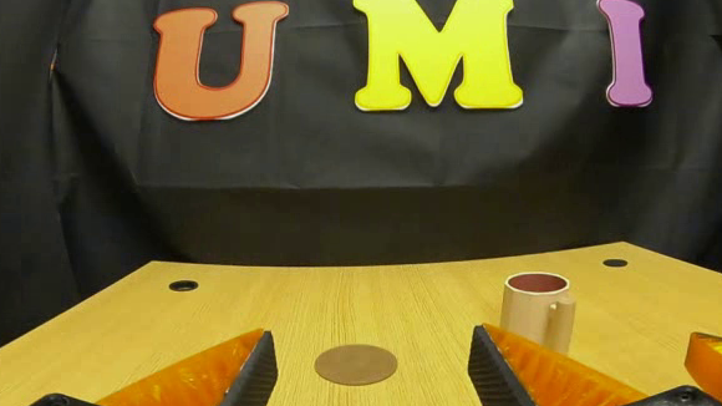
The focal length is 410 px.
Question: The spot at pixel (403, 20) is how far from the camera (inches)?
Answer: 27.1

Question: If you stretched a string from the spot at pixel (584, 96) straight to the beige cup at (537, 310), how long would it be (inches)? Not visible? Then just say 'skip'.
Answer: 22.6

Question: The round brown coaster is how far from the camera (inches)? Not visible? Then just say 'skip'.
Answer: 15.7

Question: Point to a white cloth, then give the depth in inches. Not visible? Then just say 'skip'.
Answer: skip

